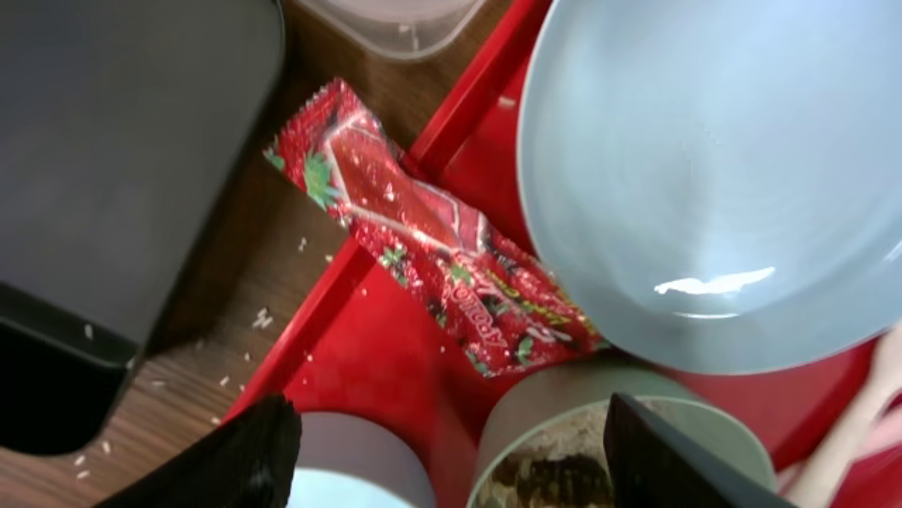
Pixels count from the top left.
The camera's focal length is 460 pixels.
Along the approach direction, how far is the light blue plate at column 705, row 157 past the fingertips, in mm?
Still 101 millimeters.
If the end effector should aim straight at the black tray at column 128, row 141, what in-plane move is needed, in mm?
Adjust 115 millimeters to the left and 37 millimeters up.
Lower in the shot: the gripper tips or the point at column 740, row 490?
The point at column 740, row 490 is lower in the shot.
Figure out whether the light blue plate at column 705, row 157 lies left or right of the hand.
For the light blue plate at column 705, row 157, it's right.
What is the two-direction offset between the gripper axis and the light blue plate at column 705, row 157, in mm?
The sideways and vertical offset from the gripper's axis to the light blue plate at column 705, row 157 is 97 millimeters to the right and 30 millimeters up.
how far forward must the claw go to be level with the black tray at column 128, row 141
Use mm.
93 millimeters more.
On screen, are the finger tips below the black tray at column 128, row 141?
Yes.
